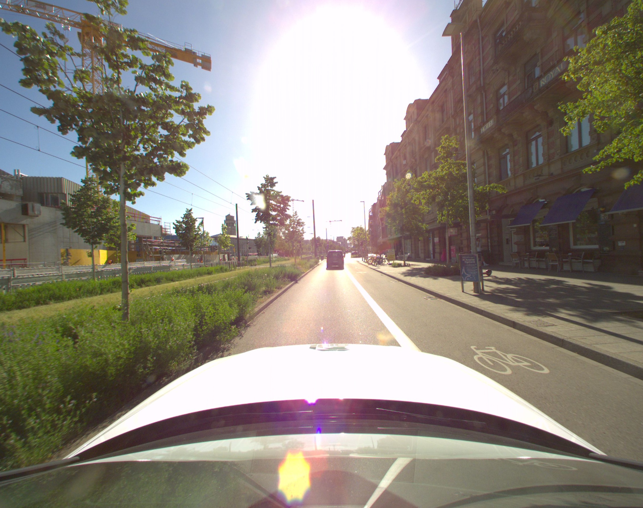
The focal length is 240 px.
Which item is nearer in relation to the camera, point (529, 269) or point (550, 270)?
point (550, 270)

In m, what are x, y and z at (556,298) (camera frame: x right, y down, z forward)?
(5.95, 1.16, 6.20)

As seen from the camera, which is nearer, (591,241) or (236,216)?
(591,241)

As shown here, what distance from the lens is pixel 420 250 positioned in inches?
1214

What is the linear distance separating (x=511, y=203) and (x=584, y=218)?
3.65 metres

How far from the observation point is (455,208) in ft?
42.7

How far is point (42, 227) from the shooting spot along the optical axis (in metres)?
24.3

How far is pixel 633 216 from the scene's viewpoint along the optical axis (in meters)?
8.77

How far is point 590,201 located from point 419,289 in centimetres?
885

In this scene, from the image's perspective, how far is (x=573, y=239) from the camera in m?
11.6

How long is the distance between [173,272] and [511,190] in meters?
24.1

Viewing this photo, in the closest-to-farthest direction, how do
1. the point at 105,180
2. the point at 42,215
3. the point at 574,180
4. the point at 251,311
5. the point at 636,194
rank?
the point at 105,180 → the point at 251,311 → the point at 636,194 → the point at 574,180 → the point at 42,215

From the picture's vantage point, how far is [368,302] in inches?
289

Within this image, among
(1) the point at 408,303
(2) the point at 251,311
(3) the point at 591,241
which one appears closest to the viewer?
(2) the point at 251,311

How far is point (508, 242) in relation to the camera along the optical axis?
16017mm

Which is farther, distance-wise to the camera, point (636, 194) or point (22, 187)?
point (22, 187)

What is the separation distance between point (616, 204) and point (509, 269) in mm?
4935

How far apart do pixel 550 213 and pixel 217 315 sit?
15133 mm

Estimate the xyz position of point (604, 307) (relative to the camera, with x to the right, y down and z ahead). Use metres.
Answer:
(5.95, 1.15, 5.14)

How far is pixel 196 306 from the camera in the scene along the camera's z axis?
416 cm

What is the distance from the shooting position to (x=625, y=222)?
902 centimetres

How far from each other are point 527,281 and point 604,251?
4317 mm

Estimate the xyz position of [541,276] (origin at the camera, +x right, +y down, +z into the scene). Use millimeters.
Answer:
(8849, 953, 9888)
